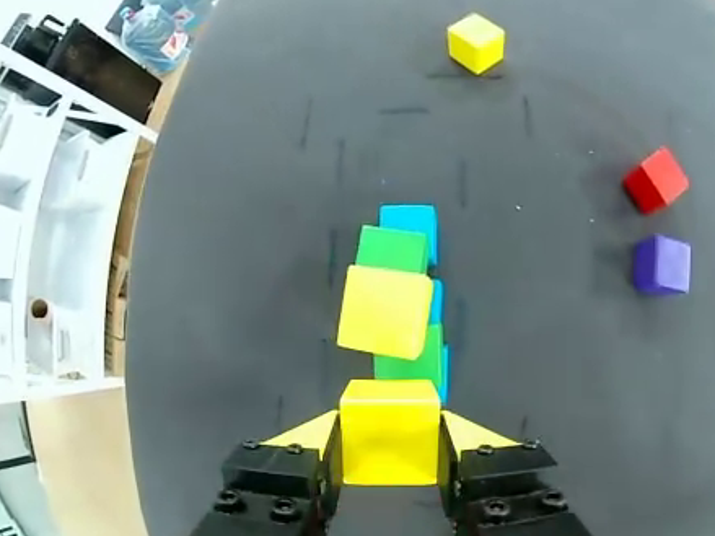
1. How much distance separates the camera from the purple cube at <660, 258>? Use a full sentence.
The estimated depth of the purple cube at <660, 258> from the camera is 154 millimetres.
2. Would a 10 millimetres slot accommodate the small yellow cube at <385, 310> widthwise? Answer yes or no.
no
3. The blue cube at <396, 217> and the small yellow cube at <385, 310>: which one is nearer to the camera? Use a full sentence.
Between the blue cube at <396, 217> and the small yellow cube at <385, 310>, the one more in the foreground is the small yellow cube.
